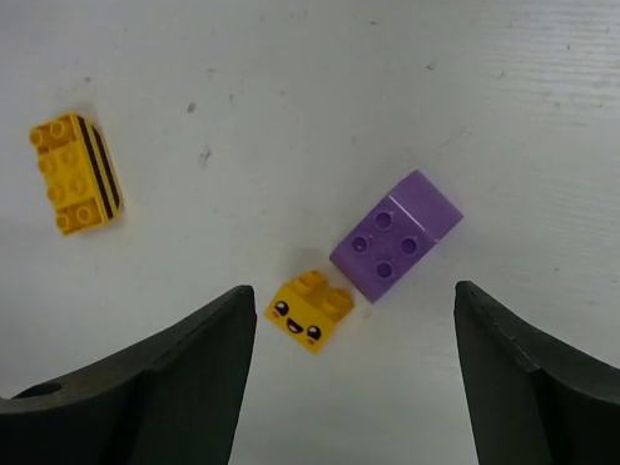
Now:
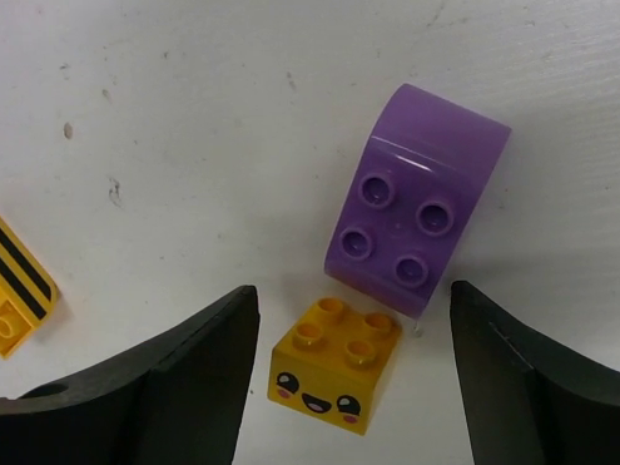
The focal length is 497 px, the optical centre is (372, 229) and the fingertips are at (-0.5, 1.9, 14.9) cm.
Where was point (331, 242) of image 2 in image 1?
[344, 238]
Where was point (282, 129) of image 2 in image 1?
[336, 165]
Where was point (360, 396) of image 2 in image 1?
[323, 330]
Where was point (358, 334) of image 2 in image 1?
[331, 298]
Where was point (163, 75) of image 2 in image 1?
[275, 104]
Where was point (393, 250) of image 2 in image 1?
[379, 255]
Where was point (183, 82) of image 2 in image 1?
[287, 113]
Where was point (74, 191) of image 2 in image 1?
[174, 145]
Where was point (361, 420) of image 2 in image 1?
[317, 344]
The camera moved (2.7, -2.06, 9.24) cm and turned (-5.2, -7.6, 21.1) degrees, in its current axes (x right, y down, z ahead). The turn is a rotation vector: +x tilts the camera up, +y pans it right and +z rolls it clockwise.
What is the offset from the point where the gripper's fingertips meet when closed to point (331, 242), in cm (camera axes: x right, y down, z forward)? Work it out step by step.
Match in image 1: (344, 238)
Lens distortion: small
Without the rotation = (344, 238) rotated by (5.2, 7.6, -21.1) degrees = (405, 191)
Parallax in x = 405 - 331 = 74 px
Pixels from centre = 405 - 372 = 33 px
Depth = (focal length * move right - pixels from centre * move ahead) / parallax = (497 * 2.7 - 33 * 9.24) / 74 = (1341.9 - 304.92) / 74 = 1036.98 / 74 = 14.0 cm
Right of the camera = (x - centre x) * depth / focal length = (331 - 372) * 14.0 / 497 = -1.2 cm
Down from the camera = (y - centre y) * depth / focal length = (242 - 229) * 14.0 / 497 = 0.4 cm
Offset = (right, down, depth) - fingertips = (-1.2, 0.4, 14.0) - (-0.5, 1.9, 14.9) = (-0.7, -1.5, -0.9) cm
Would closing now pinch that exact spot? maybe
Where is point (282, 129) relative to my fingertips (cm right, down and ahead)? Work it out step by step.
Match in image 1: (336, 165)
Lens distortion: small
Without the rotation = (336, 165) rotated by (5.2, 7.6, -21.1) degrees = (371, 125)
Parallax in x = 371 - 282 = 89 px
Pixels from centre = 371 - 372 = -1 px
Depth = (focal length * move right - pixels from centre * move ahead) / parallax = (497 * 2.7 - (-1) * 9.24) / 89 = (1341.9 - (-9.24)) / 89 = 1351.14 / 89 = 15.2 cm
Right of the camera = (x - centre x) * depth / focal length = (282 - 372) * 15.2 / 497 = -2.8 cm
Down from the camera = (y - centre y) * depth / focal length = (129 - 229) * 15.2 / 497 = -3.1 cm
Offset = (right, down, depth) - fingertips = (-2.8, -3.1, 15.2) - (-0.5, 1.9, 14.9) = (-2.3, -5.0, 0.3) cm
Would closing now pinch that exact spot? no
